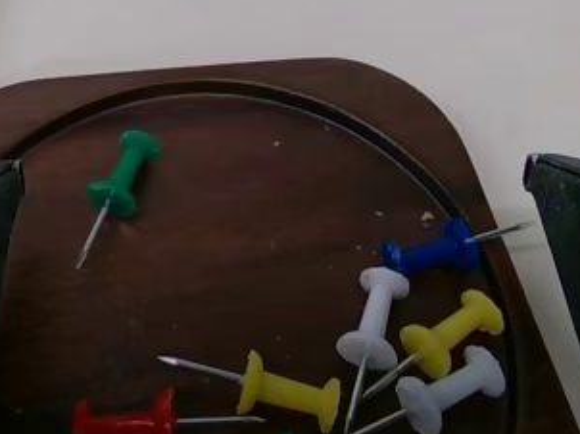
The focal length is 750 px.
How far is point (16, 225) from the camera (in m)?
0.12
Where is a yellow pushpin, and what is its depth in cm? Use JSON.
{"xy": [429, 346], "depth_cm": 10.8}
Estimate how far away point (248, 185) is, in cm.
12.8
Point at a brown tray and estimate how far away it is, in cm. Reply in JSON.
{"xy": [296, 164], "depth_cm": 13.0}
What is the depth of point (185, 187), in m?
0.13
